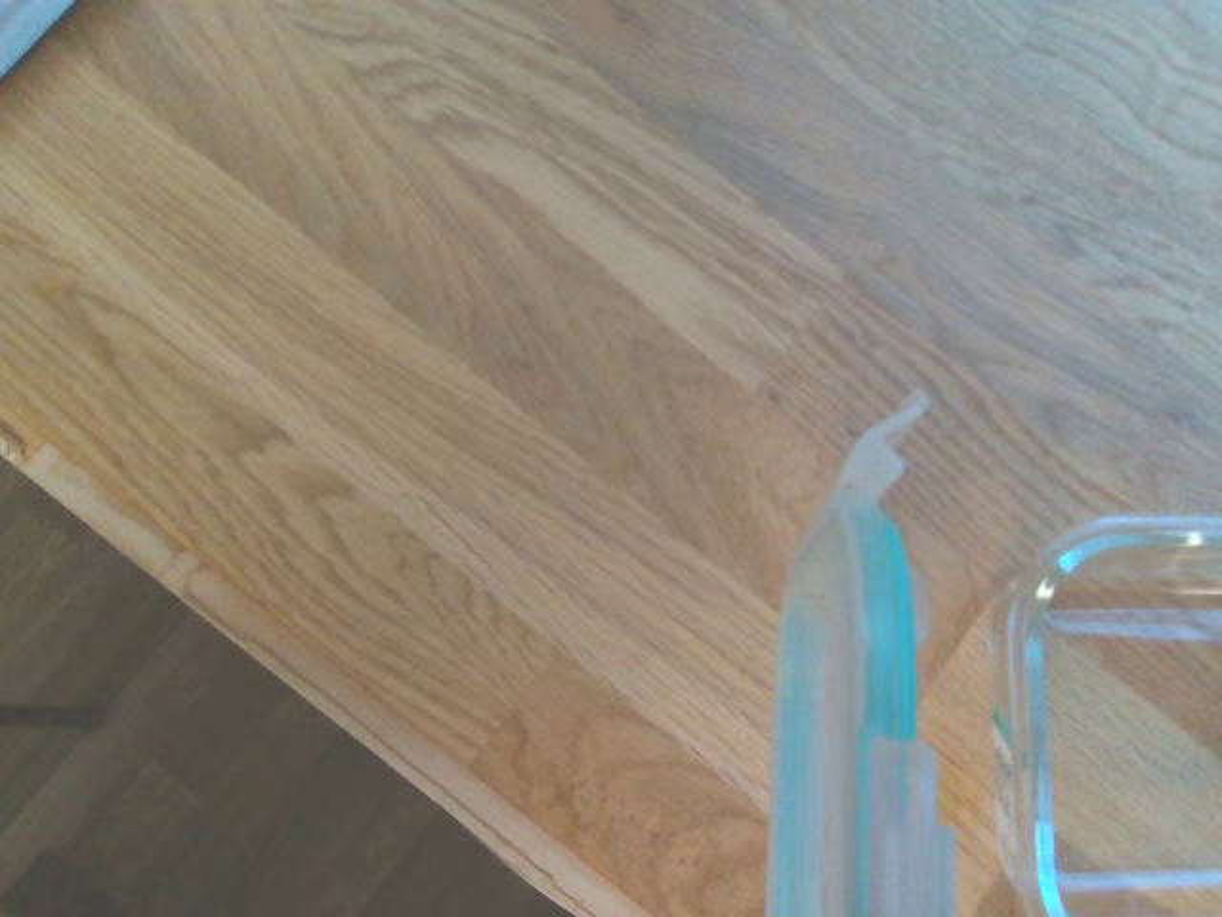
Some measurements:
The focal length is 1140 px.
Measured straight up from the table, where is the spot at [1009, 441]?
Its height is 0.0 centimeters.
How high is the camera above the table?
The camera is at 35.9 centimeters.
